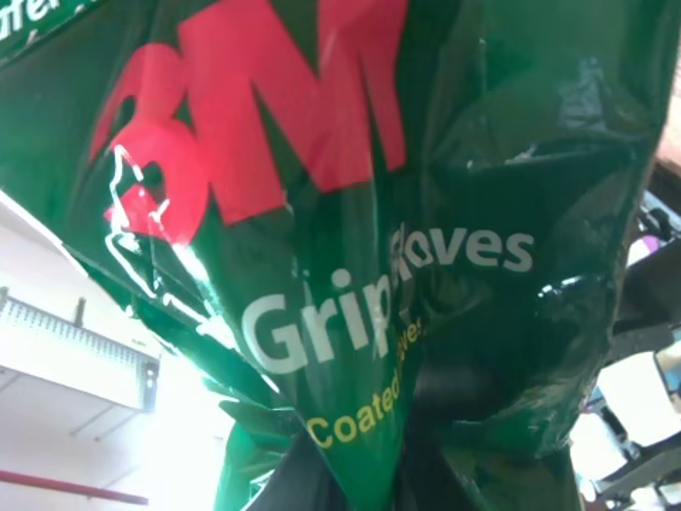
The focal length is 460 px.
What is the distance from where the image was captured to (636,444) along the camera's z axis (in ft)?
1.62

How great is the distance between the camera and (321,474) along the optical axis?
6.5 centimetres

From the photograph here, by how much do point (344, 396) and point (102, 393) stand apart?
2.71 metres

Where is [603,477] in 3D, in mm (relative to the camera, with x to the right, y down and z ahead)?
(308, 260, 518)

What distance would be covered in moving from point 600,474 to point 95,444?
2.75 metres

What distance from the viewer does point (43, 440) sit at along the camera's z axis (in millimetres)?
2474

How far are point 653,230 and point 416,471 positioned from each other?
466 mm

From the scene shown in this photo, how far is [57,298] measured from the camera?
2.50 metres

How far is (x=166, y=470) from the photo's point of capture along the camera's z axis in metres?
2.69

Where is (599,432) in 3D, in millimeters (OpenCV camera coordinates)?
(291, 198, 498)

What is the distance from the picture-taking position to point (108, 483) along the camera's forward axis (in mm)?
2721

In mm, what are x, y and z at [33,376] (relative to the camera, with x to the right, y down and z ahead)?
(-1431, 567, 2219)

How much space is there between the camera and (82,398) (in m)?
2.37

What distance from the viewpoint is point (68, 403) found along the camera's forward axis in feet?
7.76

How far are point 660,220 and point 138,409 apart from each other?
263.2cm

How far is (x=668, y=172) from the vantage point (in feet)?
1.33
